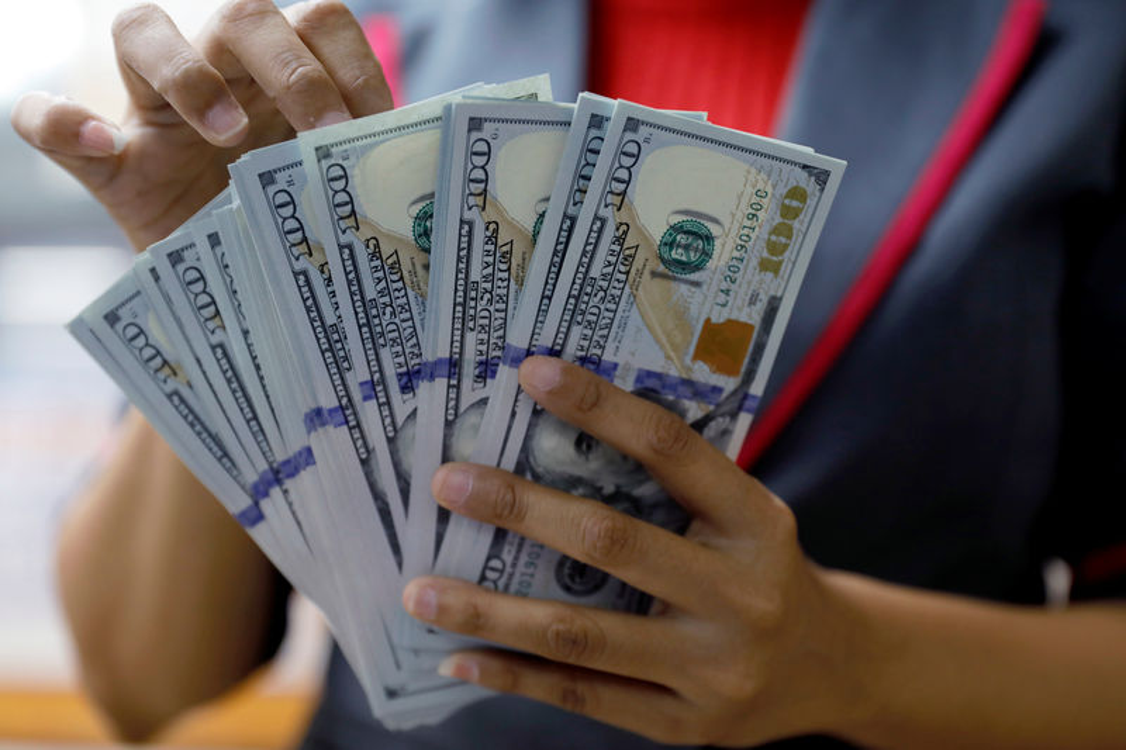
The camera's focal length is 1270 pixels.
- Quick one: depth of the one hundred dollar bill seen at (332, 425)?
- Approximately 32.9 cm
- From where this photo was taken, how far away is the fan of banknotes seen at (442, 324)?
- Approximately 32.0 cm
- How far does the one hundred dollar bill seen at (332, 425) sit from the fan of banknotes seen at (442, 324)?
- Approximately 4.0 cm
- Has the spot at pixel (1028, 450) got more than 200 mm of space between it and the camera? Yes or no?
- Yes
